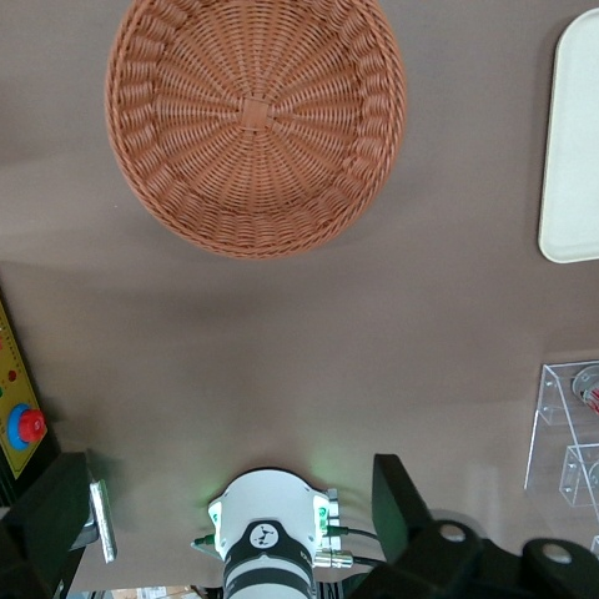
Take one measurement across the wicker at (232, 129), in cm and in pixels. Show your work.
True size: about 28.9 cm
Endpoints: (109, 129), (402, 129)
Size in the image = 402 - 109 = 293 px
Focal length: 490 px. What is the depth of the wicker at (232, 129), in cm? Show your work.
Distance from the camera = focal length * true size / size in the image = 490 * 28.9 / 293 = 48.3 cm
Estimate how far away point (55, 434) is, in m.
0.712
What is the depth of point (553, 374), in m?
0.658
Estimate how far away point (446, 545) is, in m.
0.099
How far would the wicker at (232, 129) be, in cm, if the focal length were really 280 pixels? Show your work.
Distance from the camera = focal length * true size / size in the image = 280 * 28.9 / 293 = 27.6 cm
